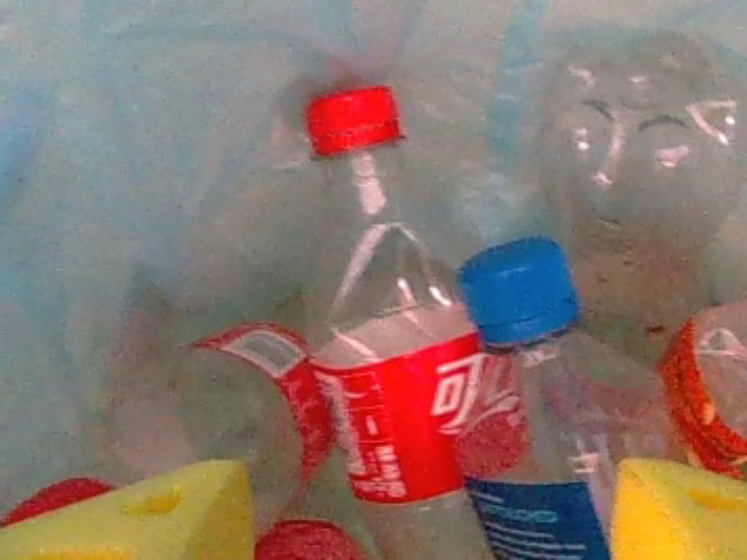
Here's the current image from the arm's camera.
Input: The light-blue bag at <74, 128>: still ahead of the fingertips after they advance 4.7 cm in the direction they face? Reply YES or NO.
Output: YES.
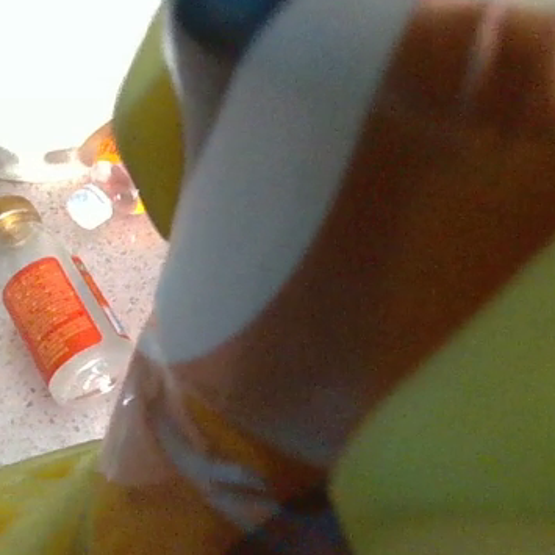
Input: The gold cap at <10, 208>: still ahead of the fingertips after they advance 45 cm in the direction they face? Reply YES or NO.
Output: NO.
